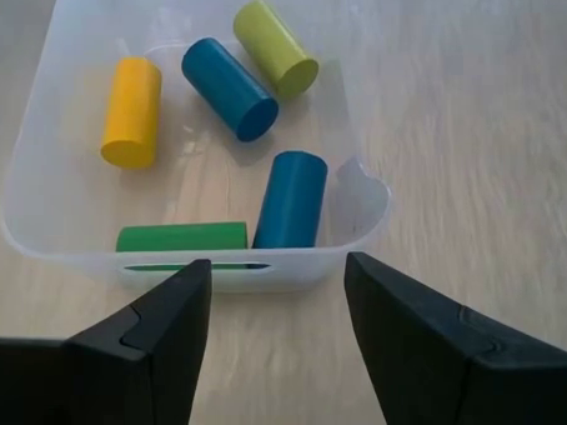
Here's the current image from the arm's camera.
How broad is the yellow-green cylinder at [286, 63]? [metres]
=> 0.026 meters
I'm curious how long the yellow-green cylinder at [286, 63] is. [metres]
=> 0.064 meters
